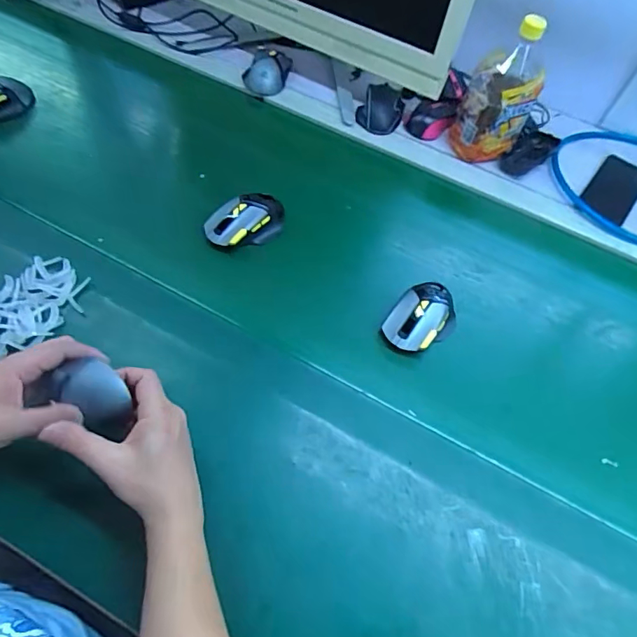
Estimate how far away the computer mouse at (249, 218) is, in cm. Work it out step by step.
Edge pixels: (202, 228), (285, 213)
Physical size ≈ 11.2 cm
Size in the image = sqrt((285 - 202)^2 + (228 - 213)^2) = 84 px
Focal length ≈ 470 px
Distance = focal length * physical size / size in the image = 470 * 11.2 / 84 = 62.7 cm
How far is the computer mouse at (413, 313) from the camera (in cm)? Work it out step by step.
Edge pixels: (445, 286), (395, 350)
Physical size ≈ 9.8 cm
Size in the image = sqrt((445 - 395)^2 + (350 - 286)^2) = 81 px
Distance = focal length * physical size / size in the image = 470 * 9.8 / 81 = 56.9 cm
